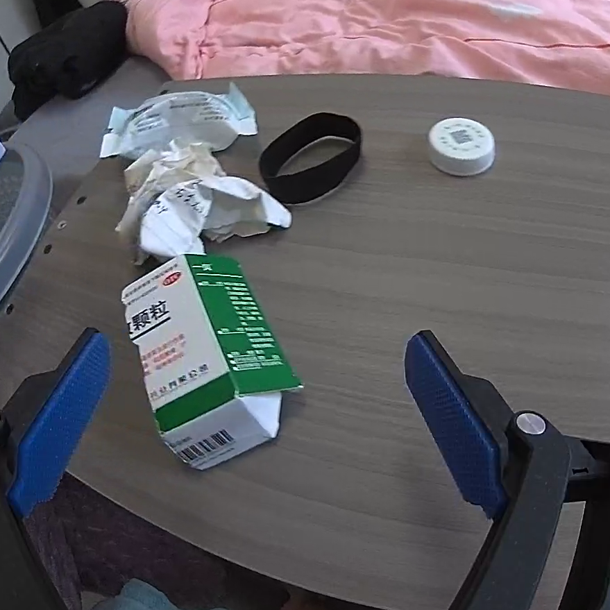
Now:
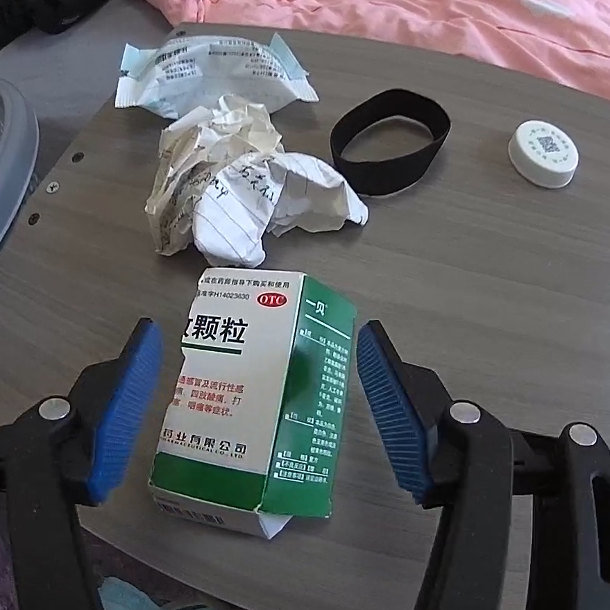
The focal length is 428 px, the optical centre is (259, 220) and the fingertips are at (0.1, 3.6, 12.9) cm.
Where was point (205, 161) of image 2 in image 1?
[157, 190]
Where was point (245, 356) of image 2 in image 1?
[174, 318]
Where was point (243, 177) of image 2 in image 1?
[178, 197]
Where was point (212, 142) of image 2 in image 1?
[160, 175]
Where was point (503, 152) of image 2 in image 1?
[424, 151]
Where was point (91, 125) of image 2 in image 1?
[91, 174]
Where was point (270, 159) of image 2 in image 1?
[199, 182]
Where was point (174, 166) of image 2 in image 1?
[134, 196]
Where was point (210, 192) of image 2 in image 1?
[152, 210]
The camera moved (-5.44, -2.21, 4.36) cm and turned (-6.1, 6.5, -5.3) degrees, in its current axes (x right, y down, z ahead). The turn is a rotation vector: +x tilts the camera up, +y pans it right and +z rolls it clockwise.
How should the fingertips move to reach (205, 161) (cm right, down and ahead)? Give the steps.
Match in image 1: (157, 190)
Lens distortion: small
Corrected for the turn = (157, 190) rotated by (6.1, -6.5, 5.3) degrees = (108, 130)
Parallax in x = 108 - 205 = -97 px
Pixels from centre = 108 - 259 = -151 px
Depth = (focal length × move right - pixels from centre × move ahead) / parallax = (428 × (-5.44) - (-151) × 4.36) / (-97) = (-2328.32 - (-658.36)) / (-97) = -1669.96 / (-97) = 17.2 cm
Right of the camera = (x - centre x) × depth / focal length = (205 - 259) × 17.2 / 428 = -2.2 cm
Down from the camera = (y - centre y) × depth / focal length = (161 - 220) × 17.2 / 428 = -2.4 cm
From the fingertips = (right, down, depth) - fingertips = (-2.2, -2.4, 17.2) - (0.1, 3.6, 12.9) = (-2.3, -6.0, 4.3) cm
Between the fingers? no
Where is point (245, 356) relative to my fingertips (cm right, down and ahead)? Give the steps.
Match in image 1: (174, 318)
Lens distortion: small
Corrected for the turn = (174, 318) rotated by (6.1, -6.5, 5.3) degrees = (117, 263)
Parallax in x = 117 - 245 = -128 px
Pixels from centre = 117 - 259 = -142 px
Depth = (focal length × move right - pixels from centre × move ahead) / parallax = (428 × (-5.44) - (-142) × 4.36) / (-128) = (-2328.32 - (-619.12)) / (-128) = -1709.2 / (-128) = 13.4 cm
Right of the camera = (x - centre x) × depth / focal length = (245 - 259) × 13.4 / 428 = -0.4 cm
Down from the camera = (y - centre y) × depth / focal length = (356 - 220) × 13.4 / 428 = 4.3 cm
From the fingertips = (right, down, depth) - fingertips = (-0.4, 4.3, 13.4) - (0.1, 3.6, 12.9) = (-0.5, 0.7, 0.5) cm
Between the fingers? yes
